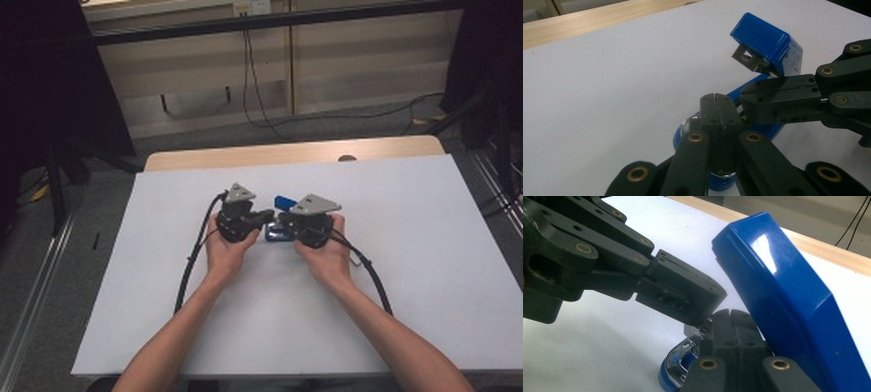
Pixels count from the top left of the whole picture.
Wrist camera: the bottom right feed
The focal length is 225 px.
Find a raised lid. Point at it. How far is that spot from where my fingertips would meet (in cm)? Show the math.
Where the fingertips would meet: at (727, 327), depth ≈ 11.2 cm
Raised lid: at (788, 299), depth ≈ 6.7 cm
Forward = object depth − fingertip depth = 6.7 − 11.2 = -4.5 cm
Right of the fingertips ≈ 1.5 cm
Down from the fingertips ≈ -1.1 cm
Total distance = √(forward² + right² + down²) = √((-4.5)² + 1.5² + (-1.1)²) = 4.9 cm
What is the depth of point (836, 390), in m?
0.070
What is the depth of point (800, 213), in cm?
123.0
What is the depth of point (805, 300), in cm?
6.8
